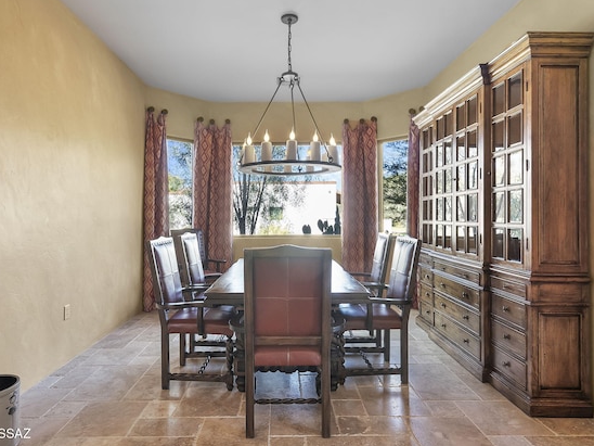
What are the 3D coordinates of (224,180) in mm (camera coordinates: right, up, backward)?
(-1002, 586, -5191)

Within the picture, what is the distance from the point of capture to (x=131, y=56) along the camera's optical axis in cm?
394

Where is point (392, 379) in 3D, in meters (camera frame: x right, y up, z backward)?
(0.71, -1.16, -2.83)

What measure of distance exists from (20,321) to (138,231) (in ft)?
7.23

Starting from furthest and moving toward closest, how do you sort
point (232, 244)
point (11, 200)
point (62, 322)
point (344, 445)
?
point (232, 244) > point (62, 322) > point (11, 200) > point (344, 445)

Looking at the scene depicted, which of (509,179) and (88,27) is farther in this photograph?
(88,27)

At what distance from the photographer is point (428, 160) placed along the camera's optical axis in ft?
12.8

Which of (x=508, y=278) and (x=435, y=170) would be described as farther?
(x=435, y=170)

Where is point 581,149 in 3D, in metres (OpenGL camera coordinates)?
(1.72, 0.45, -2.35)

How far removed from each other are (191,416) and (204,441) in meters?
0.29

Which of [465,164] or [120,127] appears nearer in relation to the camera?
[465,164]

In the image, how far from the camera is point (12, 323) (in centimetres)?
237

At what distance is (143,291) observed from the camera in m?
4.68

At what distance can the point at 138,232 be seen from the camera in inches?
180

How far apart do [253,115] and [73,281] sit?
3292mm

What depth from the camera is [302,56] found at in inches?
157

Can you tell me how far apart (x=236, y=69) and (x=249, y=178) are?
162cm

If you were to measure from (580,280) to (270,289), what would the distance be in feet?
6.10

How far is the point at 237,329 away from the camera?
228 cm

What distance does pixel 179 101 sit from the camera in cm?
510

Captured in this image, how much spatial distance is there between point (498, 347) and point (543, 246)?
814mm

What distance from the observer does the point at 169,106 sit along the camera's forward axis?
500 centimetres

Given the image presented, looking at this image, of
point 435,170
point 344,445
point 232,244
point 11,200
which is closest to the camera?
point 344,445
